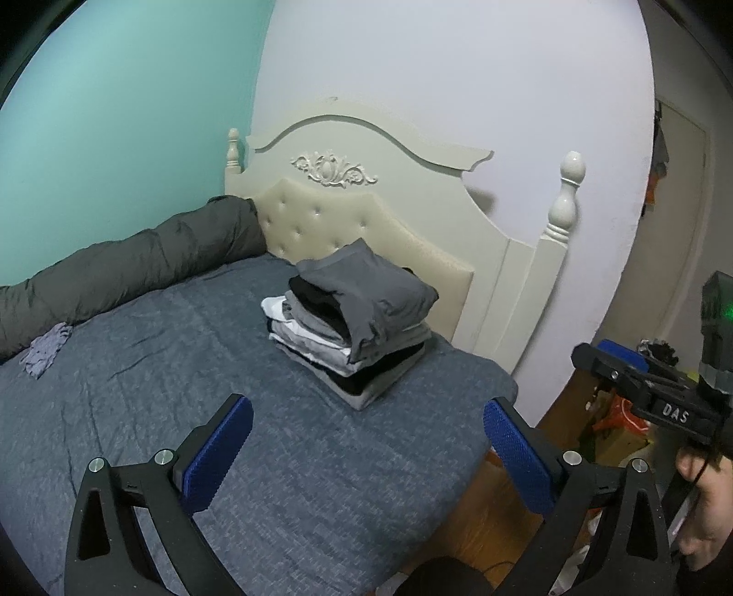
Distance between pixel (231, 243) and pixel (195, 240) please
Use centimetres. approximately 14.6 centimetres
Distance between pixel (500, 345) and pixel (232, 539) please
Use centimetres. approximately 71.4 centimetres
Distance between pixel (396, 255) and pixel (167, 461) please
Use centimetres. approximately 74.1 centimetres
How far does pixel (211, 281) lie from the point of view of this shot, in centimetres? approximately 92.6 centimetres
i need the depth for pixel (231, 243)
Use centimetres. approximately 97.0 centimetres
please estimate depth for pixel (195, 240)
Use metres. approximately 0.882 metres
